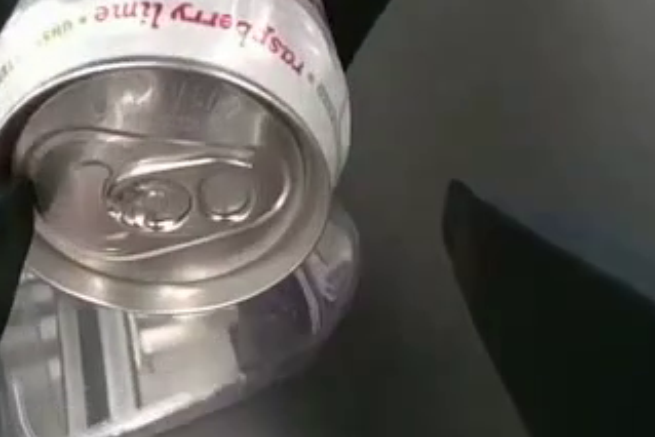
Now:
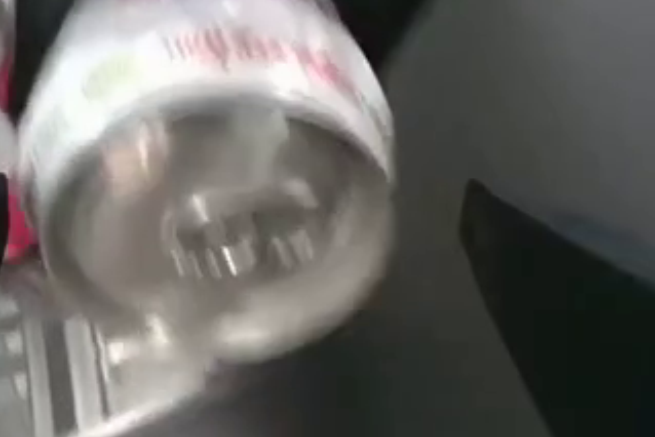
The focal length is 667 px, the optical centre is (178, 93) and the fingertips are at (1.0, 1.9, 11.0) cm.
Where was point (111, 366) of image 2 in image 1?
[144, 354]
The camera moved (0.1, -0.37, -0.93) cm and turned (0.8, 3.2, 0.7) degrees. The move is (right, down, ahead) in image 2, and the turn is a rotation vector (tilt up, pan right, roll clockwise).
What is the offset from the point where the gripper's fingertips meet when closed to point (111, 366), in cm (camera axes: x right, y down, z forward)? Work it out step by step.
In image 1: (144, 354)
Lens distortion: small
With the camera's turn undone = (144, 354) rotated by (-0.8, -3.2, -0.7) degrees = (109, 367)
Disparity in x = 109 - 111 = -2 px, too small to triangulate
Estimated depth: about 30.8 cm
Right of the camera = (x - centre x) * depth / focal length = (111 - 178) * 30.8 / 667 = -3.1 cm
Down from the camera = (y - centre y) * depth / focal length = (366 - 93) * 30.8 / 667 = 12.6 cm
Offset = (right, down, depth) - fingertips = (-3.1, 12.6, 30.8) - (1.0, 1.9, 11.0) = (-4.1, 10.7, 19.8) cm
Between the fingers? no
